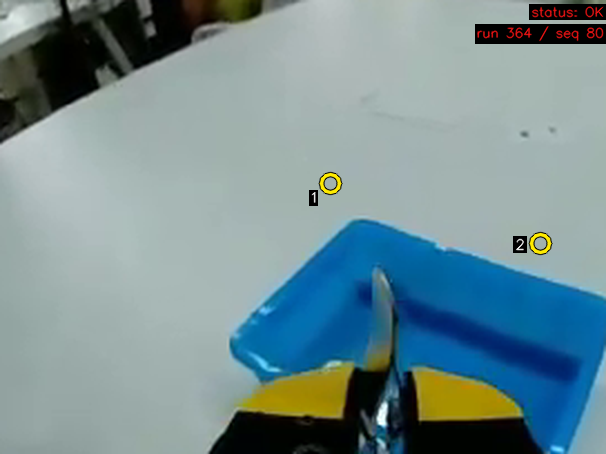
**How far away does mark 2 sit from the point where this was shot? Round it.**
Mark 2 has a depth from the camera of 32 cm.

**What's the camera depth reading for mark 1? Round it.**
Mark 1 sits 43 cm from the camera.

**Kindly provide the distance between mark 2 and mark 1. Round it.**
distance from mark 2 to mark 1 is roughly 19 cm

